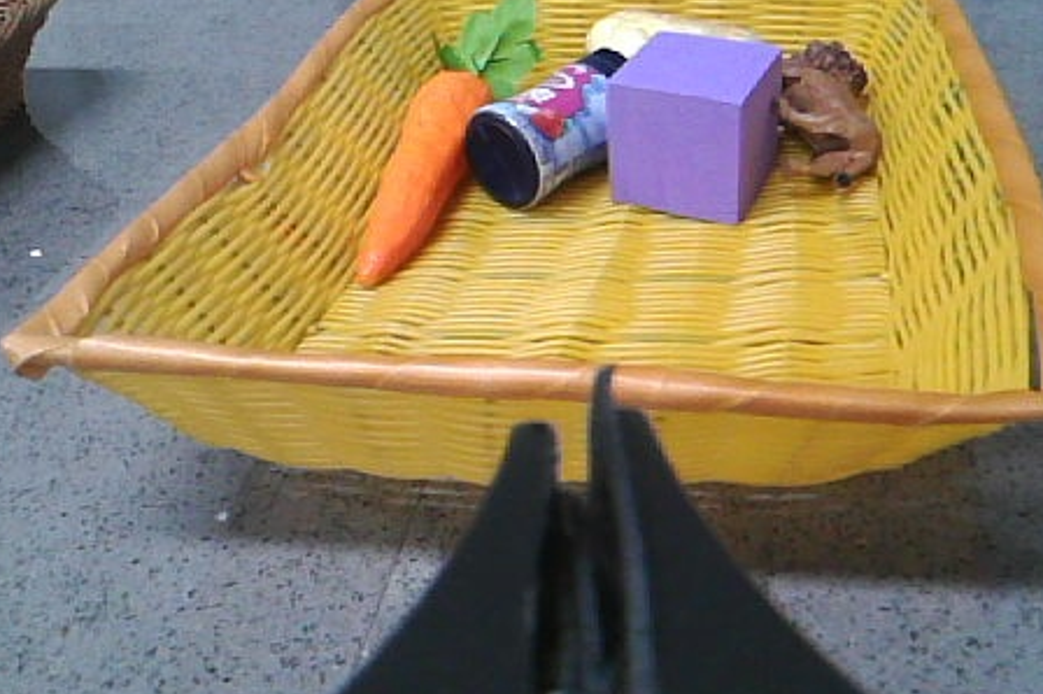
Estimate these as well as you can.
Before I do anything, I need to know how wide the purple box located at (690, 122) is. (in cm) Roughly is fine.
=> I'd say 8 centimetres.
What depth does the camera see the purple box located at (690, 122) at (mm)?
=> It's roughly 472 millimetres from the lens.
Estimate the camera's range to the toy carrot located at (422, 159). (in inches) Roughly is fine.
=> The depth is 20 inches.
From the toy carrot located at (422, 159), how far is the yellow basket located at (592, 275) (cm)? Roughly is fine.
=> Somewhere around 10 centimetres.
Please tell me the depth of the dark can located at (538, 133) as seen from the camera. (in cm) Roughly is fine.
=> 49 centimetres or so.
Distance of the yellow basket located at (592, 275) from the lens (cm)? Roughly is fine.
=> Roughly 46 centimetres from the viewpoint.
